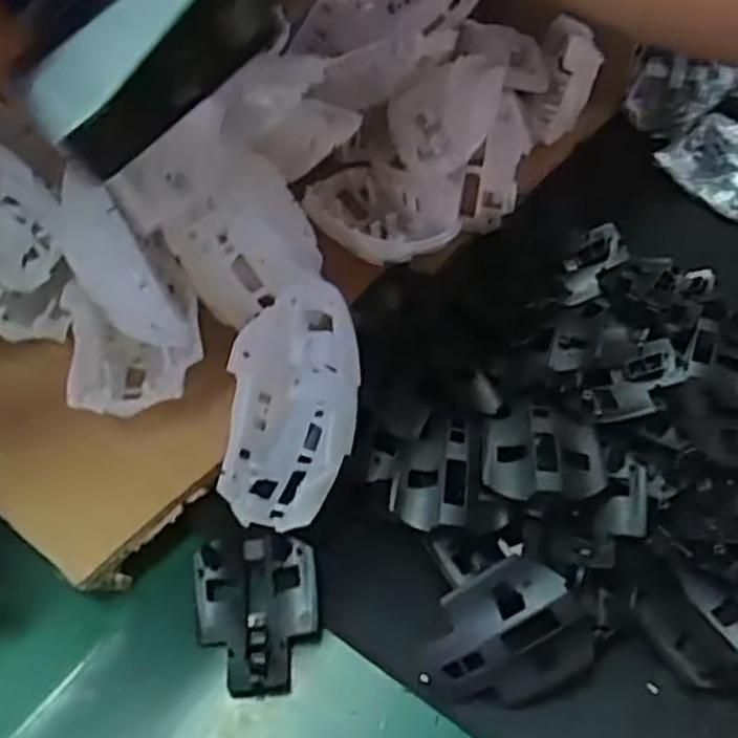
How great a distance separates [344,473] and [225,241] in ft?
0.430

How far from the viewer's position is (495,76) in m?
0.496

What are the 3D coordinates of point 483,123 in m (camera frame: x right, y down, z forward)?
(0.070, -0.151, 0.477)

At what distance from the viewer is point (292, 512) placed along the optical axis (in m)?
0.339

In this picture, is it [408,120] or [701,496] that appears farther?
[408,120]

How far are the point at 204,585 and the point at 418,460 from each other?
109 millimetres

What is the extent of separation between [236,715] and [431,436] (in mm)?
144

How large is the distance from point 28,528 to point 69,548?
2.5cm

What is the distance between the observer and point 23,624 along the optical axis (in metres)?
0.349

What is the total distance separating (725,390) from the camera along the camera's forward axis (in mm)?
395

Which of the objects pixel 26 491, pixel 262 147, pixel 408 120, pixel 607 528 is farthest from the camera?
pixel 408 120

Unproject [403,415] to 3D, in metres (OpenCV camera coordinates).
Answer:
(0.016, 0.022, 0.367)

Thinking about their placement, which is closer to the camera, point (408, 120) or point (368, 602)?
point (368, 602)

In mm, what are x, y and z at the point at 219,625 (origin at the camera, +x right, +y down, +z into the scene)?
(-64, 109, 331)

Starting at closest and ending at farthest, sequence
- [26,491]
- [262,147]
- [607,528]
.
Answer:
1. [607,528]
2. [26,491]
3. [262,147]

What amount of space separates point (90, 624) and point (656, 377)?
0.289 metres

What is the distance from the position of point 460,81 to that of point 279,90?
0.125 metres

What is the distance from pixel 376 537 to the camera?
0.351 meters

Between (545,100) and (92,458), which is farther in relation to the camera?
(545,100)

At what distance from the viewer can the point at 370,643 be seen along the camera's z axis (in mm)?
334

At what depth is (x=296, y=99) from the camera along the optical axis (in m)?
0.429

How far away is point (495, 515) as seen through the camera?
33.7 cm

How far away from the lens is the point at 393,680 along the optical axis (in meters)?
0.324
